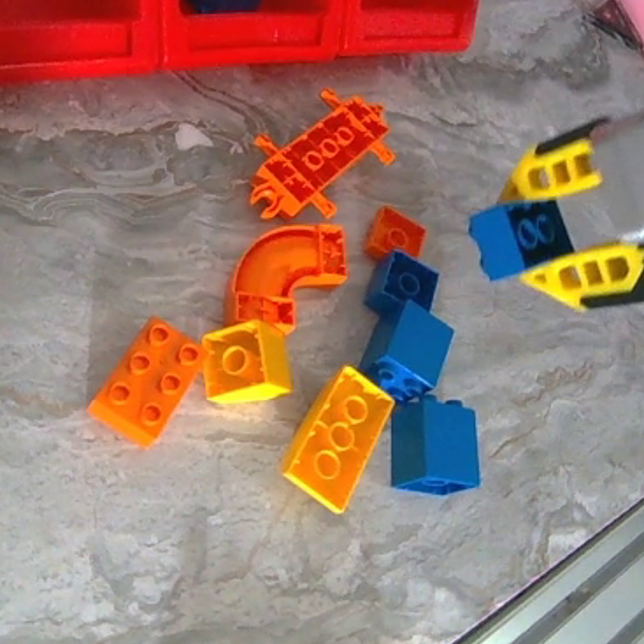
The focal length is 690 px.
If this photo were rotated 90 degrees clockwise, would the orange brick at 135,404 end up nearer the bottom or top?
top
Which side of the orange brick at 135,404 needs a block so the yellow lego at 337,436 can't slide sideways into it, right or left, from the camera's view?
right
